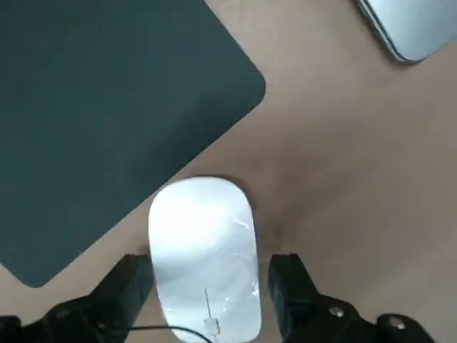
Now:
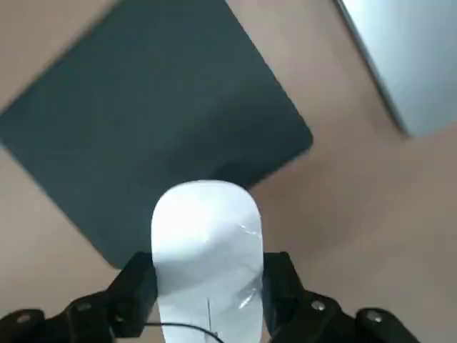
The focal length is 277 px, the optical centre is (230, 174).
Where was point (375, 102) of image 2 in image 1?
[349, 18]
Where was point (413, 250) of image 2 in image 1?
[428, 234]
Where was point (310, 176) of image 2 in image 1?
[269, 139]
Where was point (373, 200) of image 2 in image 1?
[362, 166]
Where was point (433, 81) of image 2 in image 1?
out of view
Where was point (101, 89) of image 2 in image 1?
out of view
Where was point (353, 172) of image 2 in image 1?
[329, 127]
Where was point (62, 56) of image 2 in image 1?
out of view
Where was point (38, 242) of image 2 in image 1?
out of view
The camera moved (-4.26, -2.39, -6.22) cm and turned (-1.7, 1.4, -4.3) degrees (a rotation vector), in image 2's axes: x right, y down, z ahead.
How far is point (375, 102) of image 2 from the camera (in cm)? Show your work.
Same point in image 1: (349, 18)
Lens distortion: small
Corrected for the turn = (349, 18) rotated by (1.7, -1.4, 4.3) degrees = (355, 18)
Shift in y = 18 - 102 = -84 px
Pixels from centre = 18 - 174 = -156 px
Depth = (focal length * move down - pixels from centre * move ahead) / shift = (277 * (-2.39) - (-156) * (-6.22)) / (-84) = (-662.03 - 970.32) / (-84) = -1632.35 / (-84) = 19.4 cm
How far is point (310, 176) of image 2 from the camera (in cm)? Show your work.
Same point in image 1: (269, 139)
Lens distortion: small
Corrected for the turn = (269, 139) rotated by (1.7, -1.4, 4.3) degrees = (265, 134)
Shift in x = 265 - 310 = -45 px
Pixels from centre = 265 - 230 = 35 px
Depth = (focal length * move right - pixels from centre * move ahead) / shift = (277 * (-4.26) - 35 * (-6.22)) / (-45) = (-1180.02 - (-217.7)) / (-45) = -962.32 / (-45) = 21.4 cm
